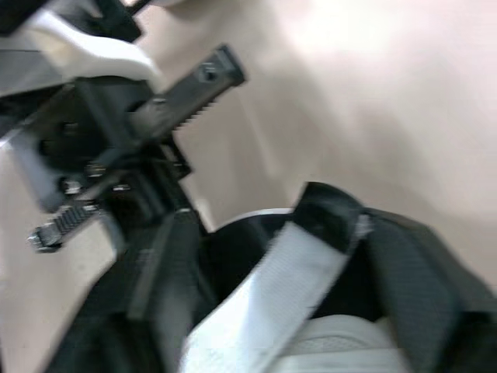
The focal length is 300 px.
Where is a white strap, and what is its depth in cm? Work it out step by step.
Position in the image: (252, 326)
Opposite edges: (236, 289), (291, 337)
Apparent span = √((291 − 236)² + (337 − 289)²) = 73 px
Actual span ≈ 2.2 cm
Depth = focal length × actual span / apparent span = 300 × 2.2 / 73 = 9.0 cm
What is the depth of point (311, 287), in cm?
9.1
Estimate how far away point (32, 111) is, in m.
0.104
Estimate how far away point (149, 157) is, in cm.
11.2
